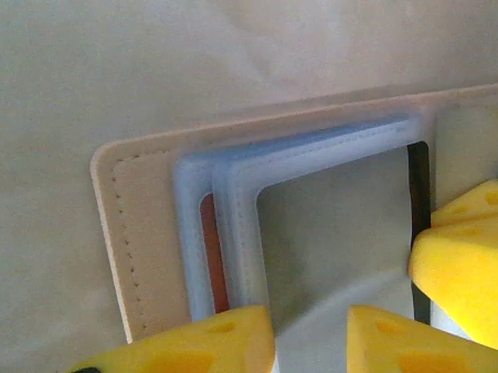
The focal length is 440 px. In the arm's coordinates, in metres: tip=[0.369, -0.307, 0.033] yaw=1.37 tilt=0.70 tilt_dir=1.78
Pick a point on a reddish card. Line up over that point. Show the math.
Reddish card: at (210, 252)
Where the gripper would land: (288, 314)
Error right in the image ≈ -0.017 m
Error up in the image ≈ 0.017 m
Image right, in the arm's axes = (cos(yaw), sin(yaw)) = (cos(1.37), sin(1.37)) = (0.199, 0.980)
Image up, in the arm's axes = (-sin(yaw), cos(yaw)) = (-0.980, 0.199)
Move = error right · image right + error up · image up = -0.017 · (0.199, 0.980) + 0.017 · (-0.980, 0.199) = (-0.020, -0.013) m
New position = tip + move = (0.369, -0.307) + (-0.020, -0.013) = (0.349, -0.320) m
Distance to move = √((-0.020)² + (-0.013)²) = 0.024 m
Lined up to begin with (within 0.02 m)? 0.024 ≥ 0.02, so no
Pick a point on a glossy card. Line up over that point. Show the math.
Glossy card: at (329, 231)
Where the gripper would land: (288, 314)
Error right in the image ≈ 0.012 m
Error up in the image ≈ 0.017 m
Image right, in the arm's axes = (cos(yaw), sin(yaw)) = (cos(1.37), sin(1.37)) = (0.199, 0.980)
Image up, in the arm's axes = (-sin(yaw), cos(yaw)) = (-0.980, 0.199)
Move = error right · image right + error up · image up = 0.012 · (0.199, 0.980) + 0.017 · (-0.980, 0.199) = (-0.014, 0.015) m
New position = tip + move = (0.369, -0.307) + (-0.014, 0.015) = (0.355, -0.292) m
Distance to move = √((-0.014)² + 0.015²) = 0.021 m
Lined up to begin with (within 0.02 m)? 0.021 ≥ 0.02, so no
